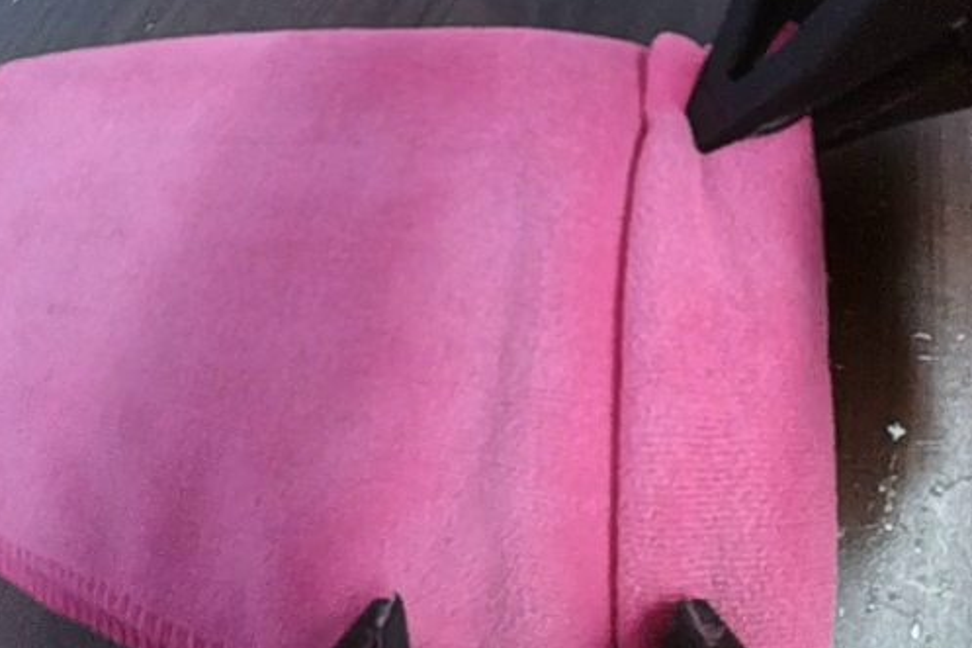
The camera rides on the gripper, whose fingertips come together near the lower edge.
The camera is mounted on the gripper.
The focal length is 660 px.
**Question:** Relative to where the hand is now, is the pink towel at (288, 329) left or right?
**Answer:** left

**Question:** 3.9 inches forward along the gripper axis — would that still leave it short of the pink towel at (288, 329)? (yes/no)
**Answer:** No.

